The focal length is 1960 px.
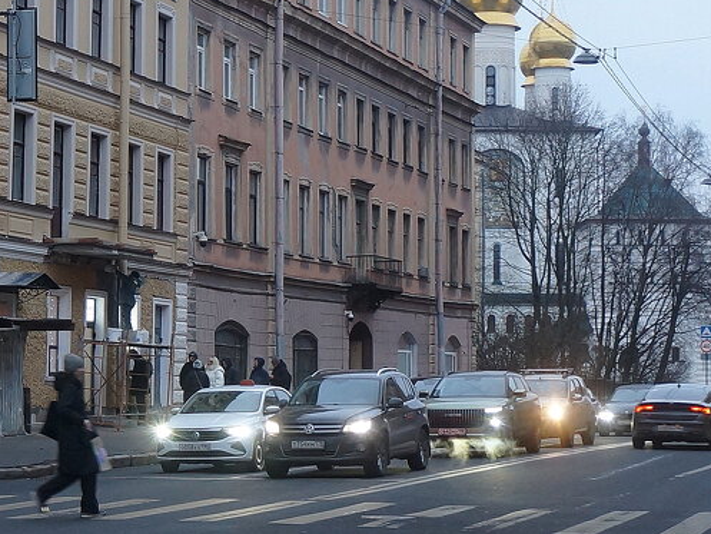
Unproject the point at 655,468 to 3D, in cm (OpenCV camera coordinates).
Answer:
(510, 343, 3306)

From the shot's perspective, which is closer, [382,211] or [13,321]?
[13,321]

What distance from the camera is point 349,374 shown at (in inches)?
1215

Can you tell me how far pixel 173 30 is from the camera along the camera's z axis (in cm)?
5004

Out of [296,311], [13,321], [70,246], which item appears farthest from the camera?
[296,311]

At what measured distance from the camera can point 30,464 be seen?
3144cm

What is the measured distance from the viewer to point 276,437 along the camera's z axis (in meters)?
29.3

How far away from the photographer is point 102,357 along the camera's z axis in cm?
4579

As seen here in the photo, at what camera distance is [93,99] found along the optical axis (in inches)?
1793

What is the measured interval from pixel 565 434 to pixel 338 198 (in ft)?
66.8

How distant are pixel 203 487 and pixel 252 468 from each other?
6.63 metres

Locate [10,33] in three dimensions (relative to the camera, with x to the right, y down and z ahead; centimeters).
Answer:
(-638, -433, 3669)

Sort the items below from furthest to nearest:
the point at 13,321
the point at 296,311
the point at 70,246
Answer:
the point at 296,311 > the point at 70,246 > the point at 13,321

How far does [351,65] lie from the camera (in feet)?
209

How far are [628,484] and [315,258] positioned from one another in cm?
3290

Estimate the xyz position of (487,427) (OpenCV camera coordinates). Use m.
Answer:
(2.55, 3.11, 37.92)

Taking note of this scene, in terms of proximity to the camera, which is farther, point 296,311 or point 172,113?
point 296,311

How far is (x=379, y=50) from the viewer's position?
6571 centimetres

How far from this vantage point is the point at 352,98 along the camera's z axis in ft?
211

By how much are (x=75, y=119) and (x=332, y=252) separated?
62.4 ft

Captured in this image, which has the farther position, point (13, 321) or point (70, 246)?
point (70, 246)

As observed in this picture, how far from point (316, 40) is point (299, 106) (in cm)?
236

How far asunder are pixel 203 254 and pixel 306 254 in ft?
27.4
